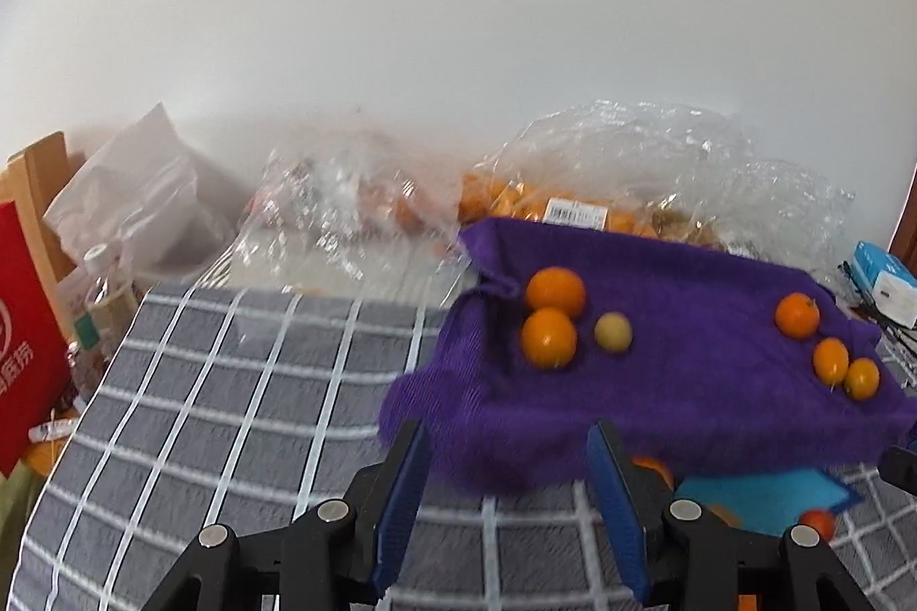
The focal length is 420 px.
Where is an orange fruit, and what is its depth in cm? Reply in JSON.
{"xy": [547, 338], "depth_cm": 22.9}
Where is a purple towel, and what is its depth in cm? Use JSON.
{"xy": [710, 390], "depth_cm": 24.4}
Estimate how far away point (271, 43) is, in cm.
35.3
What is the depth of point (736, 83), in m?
0.394
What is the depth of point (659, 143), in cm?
40.2
